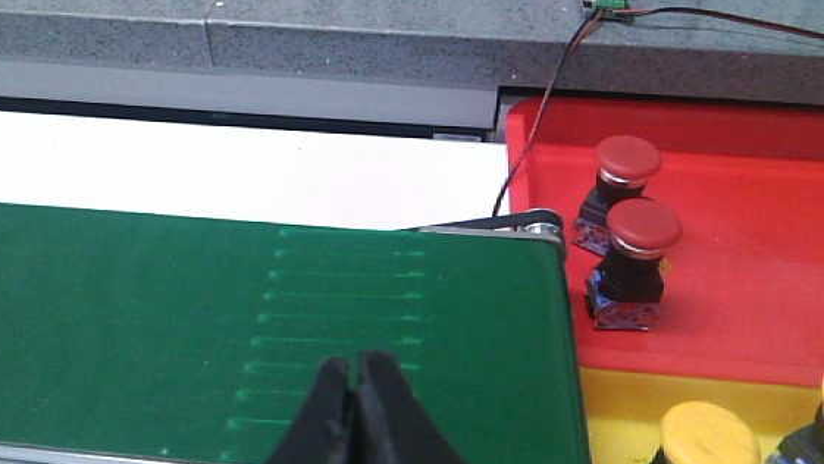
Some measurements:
Would you say the red button located at column 629, row 157 is wider than 2 centimeters?
Yes.
Which of these two is further from the camera: the yellow button located at column 711, row 448, the red button located at column 629, row 157?
The red button.
Guess how far the red tray located at column 741, row 176 is from the lens.
53.6 centimeters.
